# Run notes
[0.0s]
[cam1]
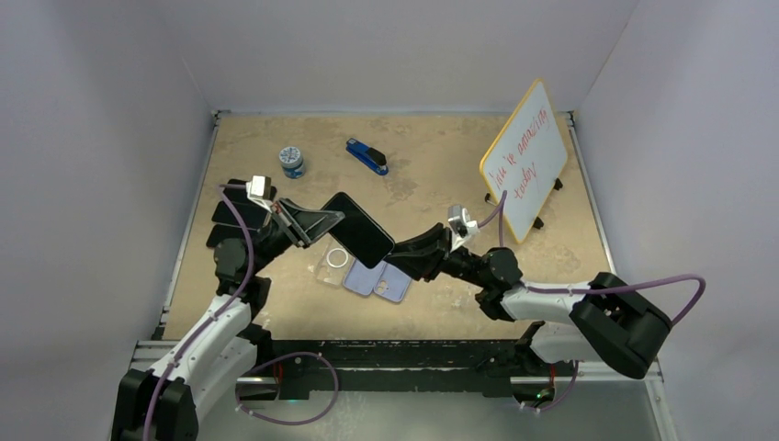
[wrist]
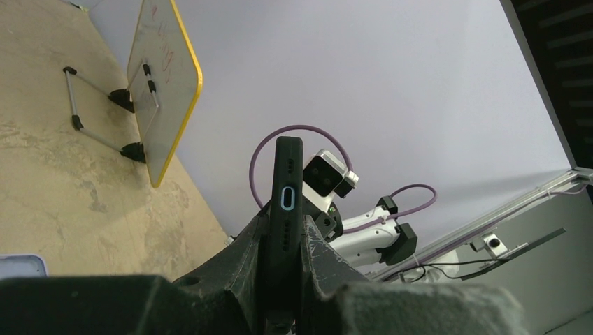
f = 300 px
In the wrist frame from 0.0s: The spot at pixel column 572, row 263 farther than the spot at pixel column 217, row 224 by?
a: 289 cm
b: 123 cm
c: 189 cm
c
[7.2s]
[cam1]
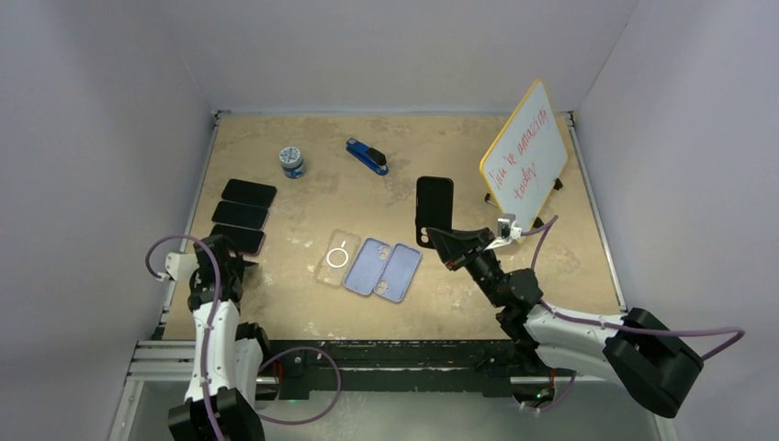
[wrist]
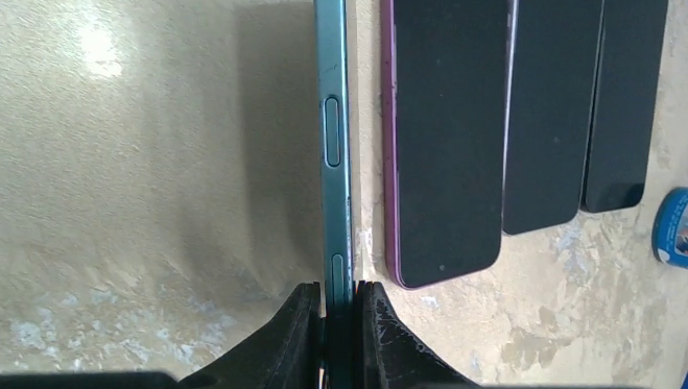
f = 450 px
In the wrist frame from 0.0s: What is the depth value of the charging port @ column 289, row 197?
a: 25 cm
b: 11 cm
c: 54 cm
b
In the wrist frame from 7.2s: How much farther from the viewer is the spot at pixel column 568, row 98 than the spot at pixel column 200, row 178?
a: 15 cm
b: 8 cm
b
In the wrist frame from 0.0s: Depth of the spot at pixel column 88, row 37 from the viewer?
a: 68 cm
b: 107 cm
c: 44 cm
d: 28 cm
a
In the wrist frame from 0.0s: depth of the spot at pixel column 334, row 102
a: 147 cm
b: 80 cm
b
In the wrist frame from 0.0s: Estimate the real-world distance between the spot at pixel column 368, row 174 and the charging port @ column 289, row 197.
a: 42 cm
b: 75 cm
b
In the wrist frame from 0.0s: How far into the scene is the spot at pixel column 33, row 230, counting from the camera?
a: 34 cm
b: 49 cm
a
